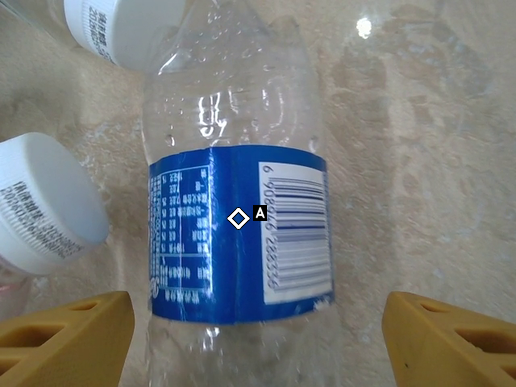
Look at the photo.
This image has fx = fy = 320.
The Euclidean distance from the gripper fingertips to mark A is 3.5 cm.
